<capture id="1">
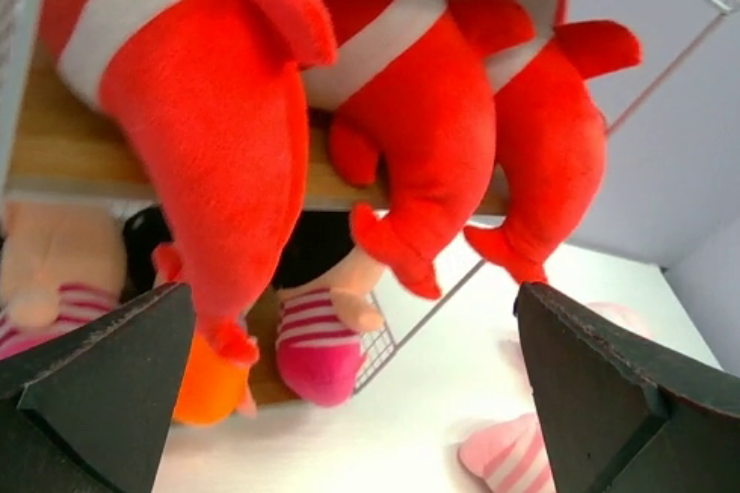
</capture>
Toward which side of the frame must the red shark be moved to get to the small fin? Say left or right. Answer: right
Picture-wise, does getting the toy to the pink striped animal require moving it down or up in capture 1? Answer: down
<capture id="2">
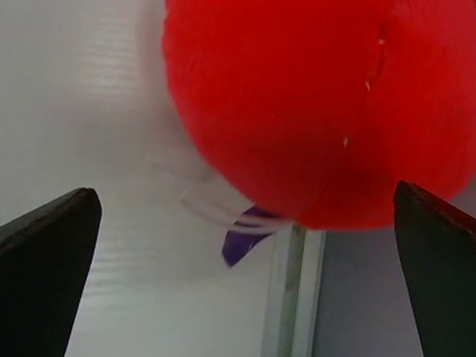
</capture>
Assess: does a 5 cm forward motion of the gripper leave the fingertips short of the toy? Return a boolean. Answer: false
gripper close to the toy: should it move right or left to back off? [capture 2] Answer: left
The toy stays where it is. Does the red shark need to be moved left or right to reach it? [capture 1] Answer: right
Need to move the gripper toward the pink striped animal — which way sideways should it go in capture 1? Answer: right
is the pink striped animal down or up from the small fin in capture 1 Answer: down
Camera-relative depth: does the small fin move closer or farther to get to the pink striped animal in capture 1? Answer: farther
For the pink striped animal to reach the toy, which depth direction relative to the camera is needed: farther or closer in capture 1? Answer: closer
